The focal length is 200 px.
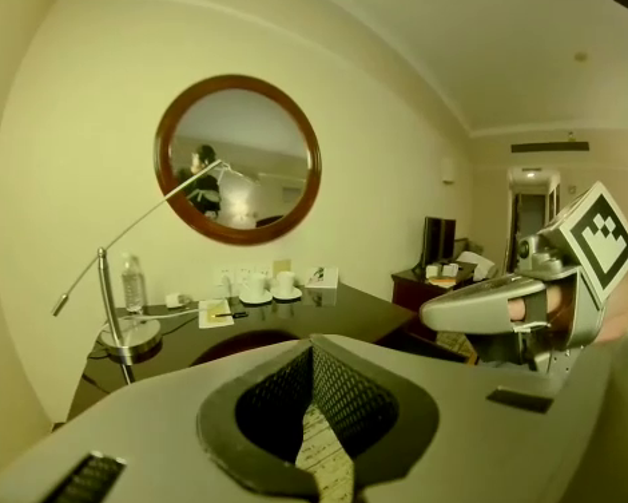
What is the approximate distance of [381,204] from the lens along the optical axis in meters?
1.43

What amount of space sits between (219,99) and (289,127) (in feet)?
1.21

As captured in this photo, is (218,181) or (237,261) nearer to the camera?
(218,181)

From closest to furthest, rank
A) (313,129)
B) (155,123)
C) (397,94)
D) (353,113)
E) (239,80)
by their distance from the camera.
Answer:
1. (155,123)
2. (239,80)
3. (313,129)
4. (353,113)
5. (397,94)

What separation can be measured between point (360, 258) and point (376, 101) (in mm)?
1215

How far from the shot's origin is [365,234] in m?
1.37

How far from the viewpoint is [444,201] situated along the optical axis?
7.153 ft

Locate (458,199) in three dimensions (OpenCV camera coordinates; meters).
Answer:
(2.139, -0.730, 2.542)

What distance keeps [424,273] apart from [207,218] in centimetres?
163.0

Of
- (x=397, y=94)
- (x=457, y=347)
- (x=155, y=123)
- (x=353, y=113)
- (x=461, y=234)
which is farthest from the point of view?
(x=461, y=234)

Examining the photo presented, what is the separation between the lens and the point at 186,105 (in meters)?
0.62

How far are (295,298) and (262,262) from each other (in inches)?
9.34

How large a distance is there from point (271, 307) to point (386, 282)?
1.09 metres

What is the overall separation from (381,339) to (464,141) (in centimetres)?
370.2

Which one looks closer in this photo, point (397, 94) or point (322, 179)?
point (322, 179)

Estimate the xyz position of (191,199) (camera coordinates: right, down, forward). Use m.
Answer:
(-0.498, -0.205, 0.727)

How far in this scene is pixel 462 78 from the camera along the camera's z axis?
1625 millimetres

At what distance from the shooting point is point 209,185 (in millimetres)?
758

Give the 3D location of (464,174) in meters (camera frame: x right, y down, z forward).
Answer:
(2.424, -1.199, 2.667)

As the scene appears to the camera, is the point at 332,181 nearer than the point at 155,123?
No

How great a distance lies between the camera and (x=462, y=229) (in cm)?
277.5

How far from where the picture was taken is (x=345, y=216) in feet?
4.05

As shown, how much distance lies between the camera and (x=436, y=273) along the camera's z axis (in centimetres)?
142.8
